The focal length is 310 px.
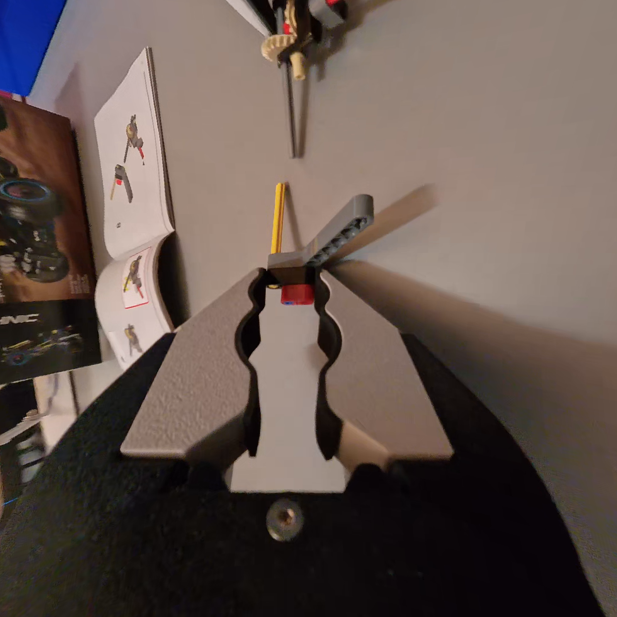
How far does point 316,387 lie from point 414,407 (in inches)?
3.60

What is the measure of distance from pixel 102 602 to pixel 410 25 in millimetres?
183

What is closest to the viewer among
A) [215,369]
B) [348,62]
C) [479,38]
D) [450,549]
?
[450,549]

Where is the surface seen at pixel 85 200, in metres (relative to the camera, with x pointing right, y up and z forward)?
(-0.235, 0.114, 0.309)

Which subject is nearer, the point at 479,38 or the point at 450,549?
the point at 450,549

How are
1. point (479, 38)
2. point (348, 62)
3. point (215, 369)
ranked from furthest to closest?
point (348, 62) → point (479, 38) → point (215, 369)

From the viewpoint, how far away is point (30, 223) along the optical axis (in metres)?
0.267

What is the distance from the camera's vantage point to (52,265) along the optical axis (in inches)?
10.91

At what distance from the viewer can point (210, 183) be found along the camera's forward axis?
0.642ft

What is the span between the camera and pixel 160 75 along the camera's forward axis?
8.54 inches

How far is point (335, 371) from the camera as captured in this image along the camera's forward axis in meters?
0.083

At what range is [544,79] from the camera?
0.103m

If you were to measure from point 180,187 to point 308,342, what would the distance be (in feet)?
0.484

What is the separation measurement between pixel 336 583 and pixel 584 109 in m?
0.136

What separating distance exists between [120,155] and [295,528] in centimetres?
31.0

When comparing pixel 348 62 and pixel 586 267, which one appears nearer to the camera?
pixel 586 267

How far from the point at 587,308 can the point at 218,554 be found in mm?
119

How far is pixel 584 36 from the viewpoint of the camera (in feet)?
0.318

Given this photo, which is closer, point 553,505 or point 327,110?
point 553,505

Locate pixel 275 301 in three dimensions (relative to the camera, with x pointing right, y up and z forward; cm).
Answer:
(-2.0, 0.4, 17.4)

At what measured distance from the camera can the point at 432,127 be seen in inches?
4.78

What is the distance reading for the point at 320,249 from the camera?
0.409 feet

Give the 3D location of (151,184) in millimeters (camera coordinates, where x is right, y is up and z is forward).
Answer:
(-123, 96, 232)
